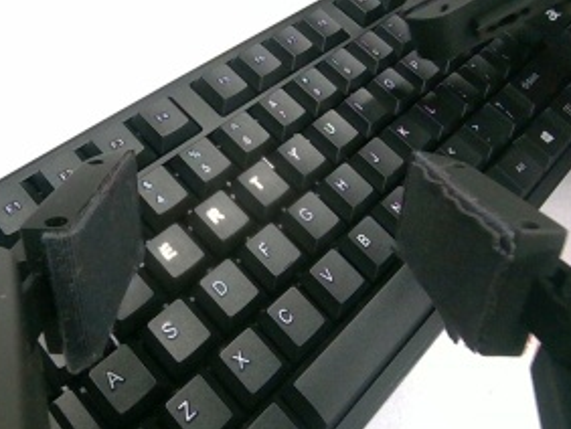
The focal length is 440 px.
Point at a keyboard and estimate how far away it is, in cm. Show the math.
Pixel: (304, 114)
Edge pixels: (179, 77), (371, 414)
Size in pixels = √((371 − 179)² + (414 − 77)²) = 388 px
Physical size ≈ 13.1 cm
Distance = focal length × physical size / size in pixels = 440 × 13.1 / 388 = 14.9 cm
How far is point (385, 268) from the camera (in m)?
0.144
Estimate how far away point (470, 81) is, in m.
0.186
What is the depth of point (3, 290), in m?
0.068
